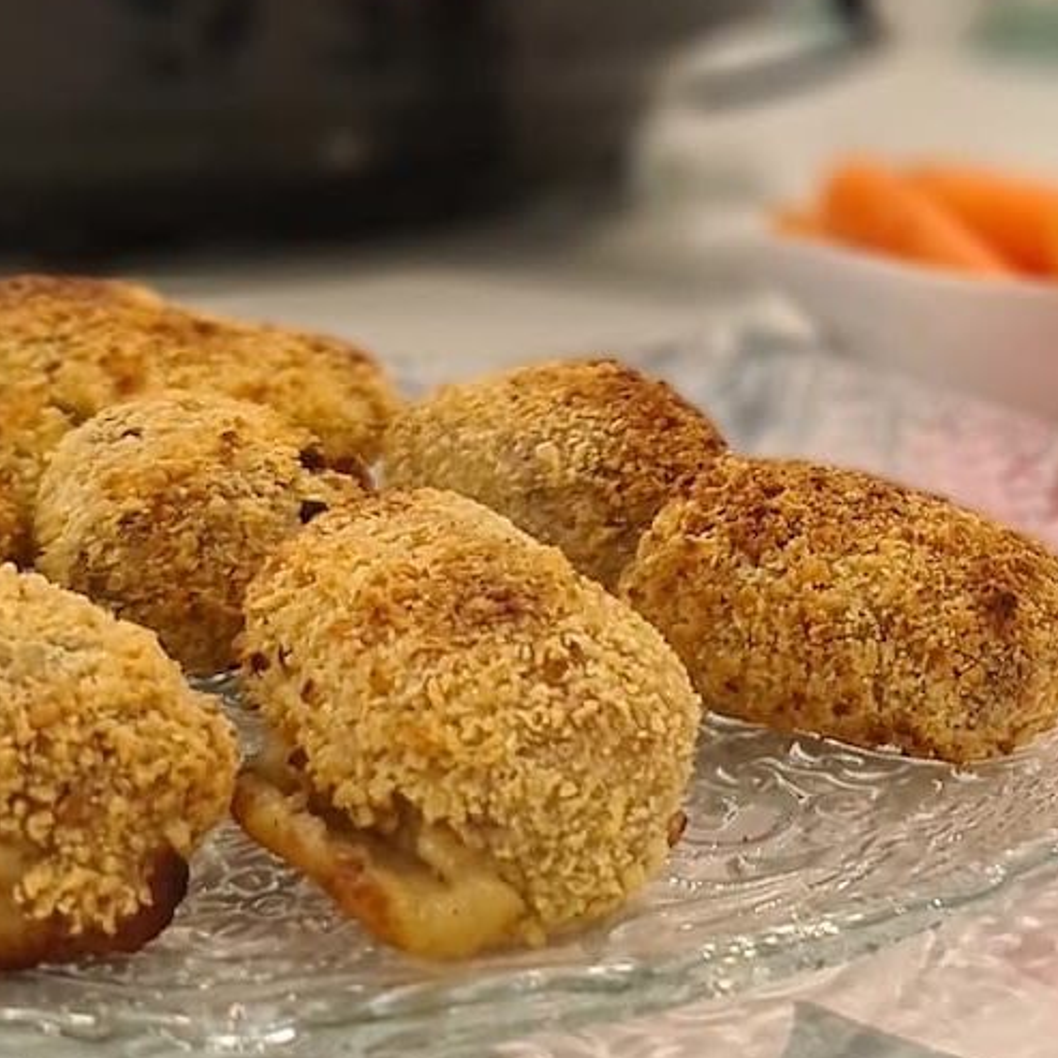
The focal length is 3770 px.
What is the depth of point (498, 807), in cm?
47.7
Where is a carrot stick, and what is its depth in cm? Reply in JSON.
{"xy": [902, 219], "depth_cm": 75.5}
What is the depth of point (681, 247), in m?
0.874
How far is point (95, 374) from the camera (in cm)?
56.8
